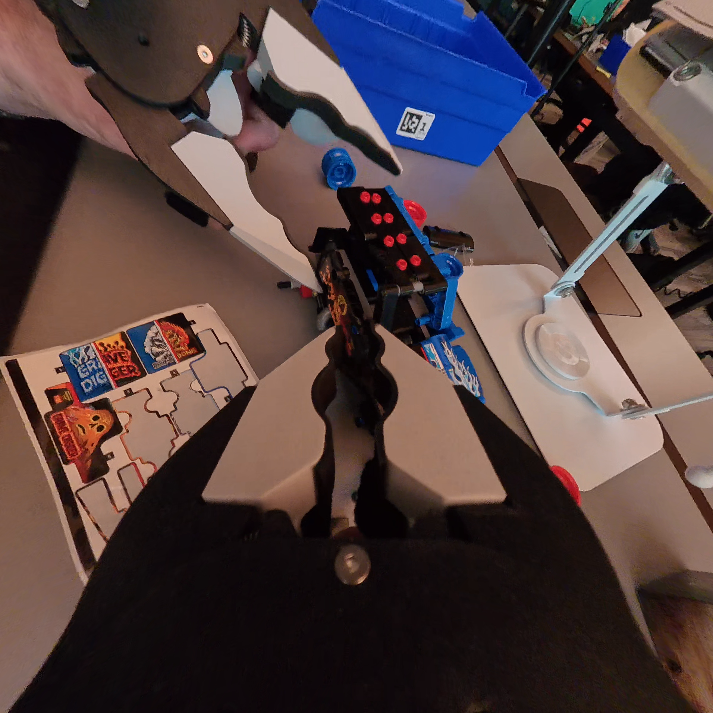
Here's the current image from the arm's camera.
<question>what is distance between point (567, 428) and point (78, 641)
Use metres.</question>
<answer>0.310 m</answer>
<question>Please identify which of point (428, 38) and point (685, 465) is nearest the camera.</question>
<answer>Point (685, 465)</answer>
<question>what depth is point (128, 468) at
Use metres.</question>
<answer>0.153 m</answer>
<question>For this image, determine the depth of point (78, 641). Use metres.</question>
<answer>0.044 m</answer>
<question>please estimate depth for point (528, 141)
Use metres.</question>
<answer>0.559 m</answer>
